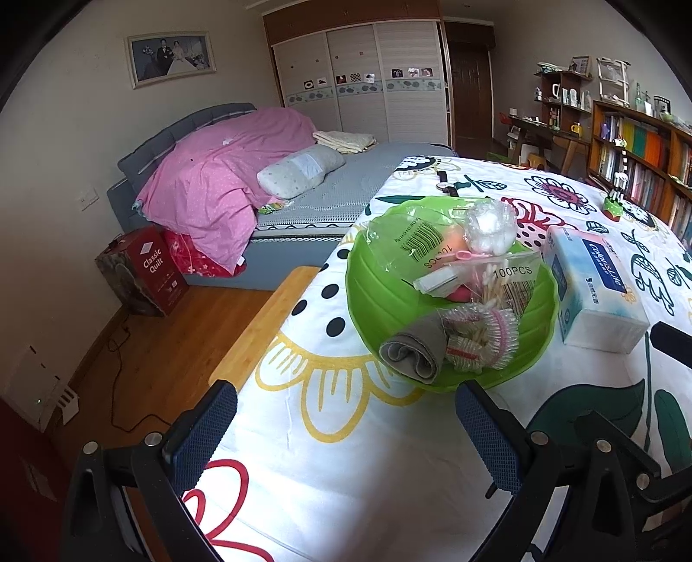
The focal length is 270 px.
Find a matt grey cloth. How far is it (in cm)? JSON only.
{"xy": [416, 350], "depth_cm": 13.7}
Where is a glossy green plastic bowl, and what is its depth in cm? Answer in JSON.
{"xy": [383, 303], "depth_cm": 21.6}
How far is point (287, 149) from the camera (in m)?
1.494
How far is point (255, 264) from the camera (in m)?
1.290
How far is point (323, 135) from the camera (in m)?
1.963
